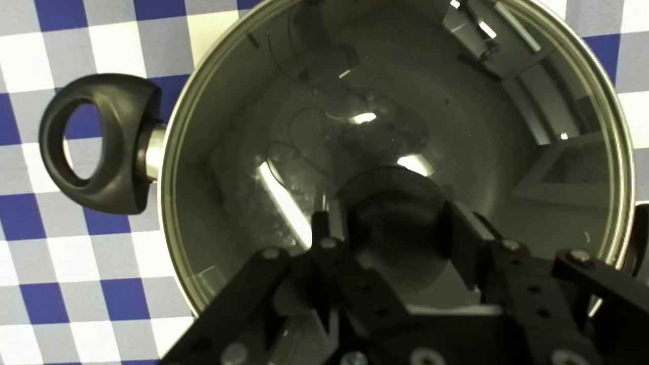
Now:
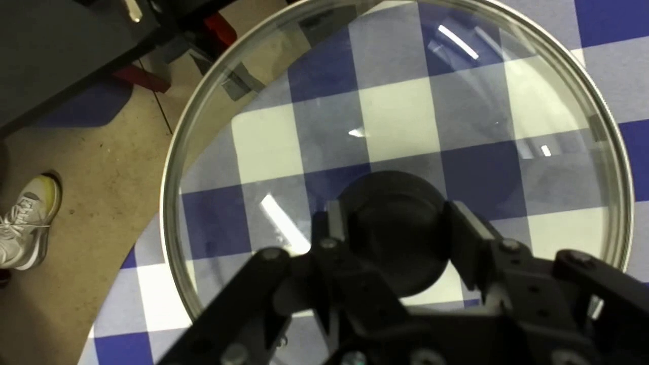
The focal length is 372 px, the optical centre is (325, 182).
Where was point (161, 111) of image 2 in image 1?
out of view
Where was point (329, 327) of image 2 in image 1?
on the gripper
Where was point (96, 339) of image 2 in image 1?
out of view
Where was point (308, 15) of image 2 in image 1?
out of view
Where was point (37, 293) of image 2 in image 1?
out of view
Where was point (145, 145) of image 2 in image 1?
out of view
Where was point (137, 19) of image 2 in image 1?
out of view
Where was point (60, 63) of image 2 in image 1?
out of view
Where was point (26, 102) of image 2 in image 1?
out of view
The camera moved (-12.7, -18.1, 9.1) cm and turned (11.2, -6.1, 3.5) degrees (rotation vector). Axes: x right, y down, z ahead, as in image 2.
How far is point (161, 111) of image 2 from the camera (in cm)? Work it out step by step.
In image 1: out of view, so can't triangulate
Depth by eye ≈ 100.6 cm
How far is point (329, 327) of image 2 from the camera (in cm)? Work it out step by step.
In image 1: it moves with the camera, so can't triangulate
Depth by eye ≈ 11.6 cm
